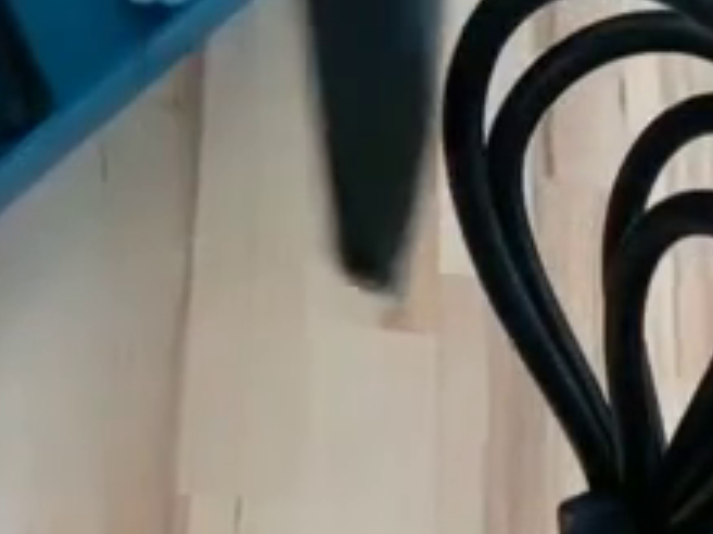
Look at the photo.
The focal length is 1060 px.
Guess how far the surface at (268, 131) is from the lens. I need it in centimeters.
About 41.3 centimeters.
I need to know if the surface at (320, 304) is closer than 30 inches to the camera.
yes
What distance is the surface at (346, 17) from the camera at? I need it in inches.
It's 3.2 inches away.
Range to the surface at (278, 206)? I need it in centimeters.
It's roughly 40.4 centimeters from the lens.
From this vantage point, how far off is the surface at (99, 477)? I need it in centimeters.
35.4 centimeters or so.
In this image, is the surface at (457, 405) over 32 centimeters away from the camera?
yes
